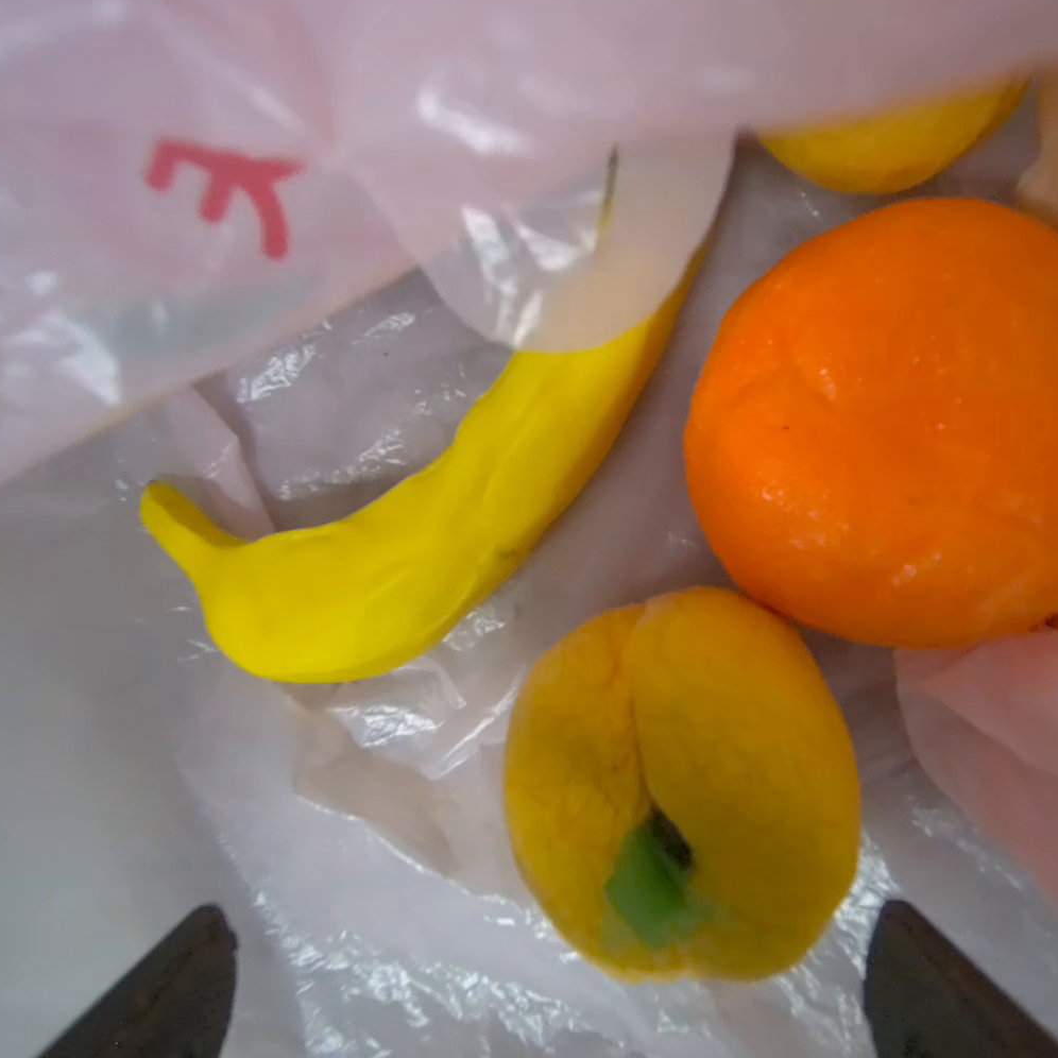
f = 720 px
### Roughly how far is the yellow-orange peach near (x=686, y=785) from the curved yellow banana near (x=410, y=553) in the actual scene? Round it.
6 cm

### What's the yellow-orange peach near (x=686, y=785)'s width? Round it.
6 cm

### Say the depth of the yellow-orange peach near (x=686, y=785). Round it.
11 cm

